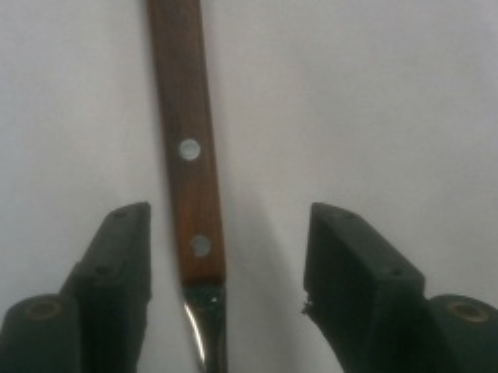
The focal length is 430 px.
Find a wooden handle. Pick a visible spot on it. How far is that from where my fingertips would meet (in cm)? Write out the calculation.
Where the fingertips would meet: pixel (226, 232), depth ≈ 11.2 cm
Wooden handle: pixel (181, 106), depth ≈ 12.4 cm
Forward = object depth − fingertip depth = 12.4 − 11.2 = 1.2 cm
Right of the fingertips ≈ -1.2 cm
Down from the fingertips ≈ -3.5 cm
Distance = √(forward² + right² + down²) = √(1.2² + (-1.2)² + (-3.5)²) = 3.9 cm
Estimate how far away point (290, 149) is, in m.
0.131
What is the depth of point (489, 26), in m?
0.135
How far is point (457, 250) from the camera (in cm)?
12.8
